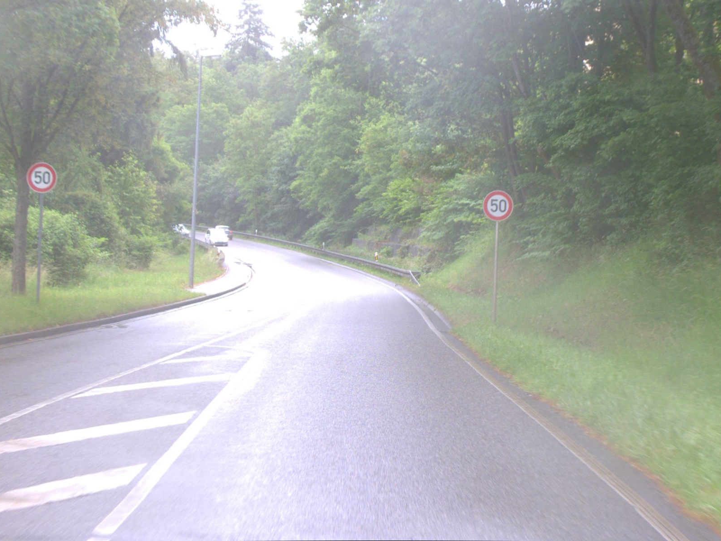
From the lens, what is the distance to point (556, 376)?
17542 millimetres

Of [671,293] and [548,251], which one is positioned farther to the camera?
[548,251]

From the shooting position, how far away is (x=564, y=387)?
16.5 meters

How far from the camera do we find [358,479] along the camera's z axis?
33.5ft

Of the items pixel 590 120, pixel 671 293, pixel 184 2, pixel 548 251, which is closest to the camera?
pixel 671 293

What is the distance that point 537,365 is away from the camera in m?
19.6

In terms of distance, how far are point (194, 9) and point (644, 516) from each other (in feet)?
96.3

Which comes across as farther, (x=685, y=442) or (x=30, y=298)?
(x=30, y=298)

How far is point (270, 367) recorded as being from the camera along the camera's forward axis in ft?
66.5

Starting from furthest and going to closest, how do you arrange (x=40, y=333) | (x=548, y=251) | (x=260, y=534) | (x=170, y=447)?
(x=548, y=251) > (x=40, y=333) > (x=170, y=447) > (x=260, y=534)

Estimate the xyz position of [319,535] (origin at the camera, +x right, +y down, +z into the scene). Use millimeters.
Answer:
(-219, 1411, 8277)

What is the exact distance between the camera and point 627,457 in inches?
450

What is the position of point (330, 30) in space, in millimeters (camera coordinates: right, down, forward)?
(-1078, -8749, 56676)

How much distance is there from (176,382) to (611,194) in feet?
94.2

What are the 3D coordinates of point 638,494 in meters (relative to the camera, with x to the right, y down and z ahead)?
(1.76, 1.41, 9.79)

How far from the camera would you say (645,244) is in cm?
4321

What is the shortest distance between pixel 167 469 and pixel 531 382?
823 centimetres

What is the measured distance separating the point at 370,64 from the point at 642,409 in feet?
146

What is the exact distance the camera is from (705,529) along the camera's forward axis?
8638mm

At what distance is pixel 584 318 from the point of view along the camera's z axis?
34531 millimetres

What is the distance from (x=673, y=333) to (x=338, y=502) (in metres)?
18.7

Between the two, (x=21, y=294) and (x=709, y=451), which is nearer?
(x=709, y=451)

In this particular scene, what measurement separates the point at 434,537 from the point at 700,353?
50.7 feet
